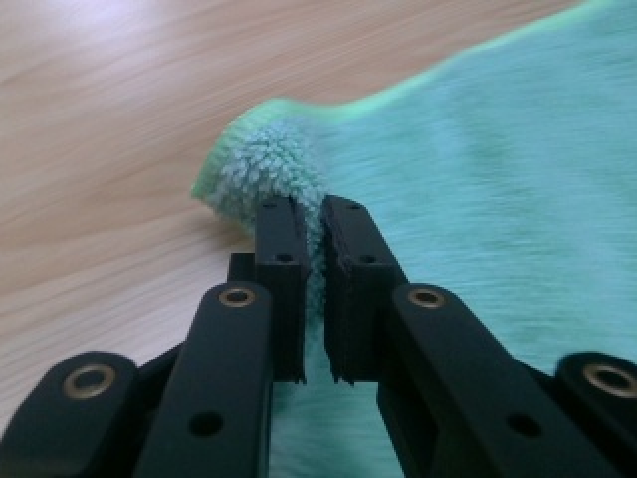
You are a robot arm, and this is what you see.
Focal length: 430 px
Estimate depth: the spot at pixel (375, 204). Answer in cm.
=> 13.9cm.
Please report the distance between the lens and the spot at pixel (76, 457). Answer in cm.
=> 4.5cm.
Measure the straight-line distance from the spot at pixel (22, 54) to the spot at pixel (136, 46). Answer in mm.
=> 38mm.
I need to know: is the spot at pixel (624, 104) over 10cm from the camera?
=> Yes.
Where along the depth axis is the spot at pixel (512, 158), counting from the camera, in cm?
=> 15.9cm.
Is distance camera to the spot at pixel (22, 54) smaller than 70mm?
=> No.
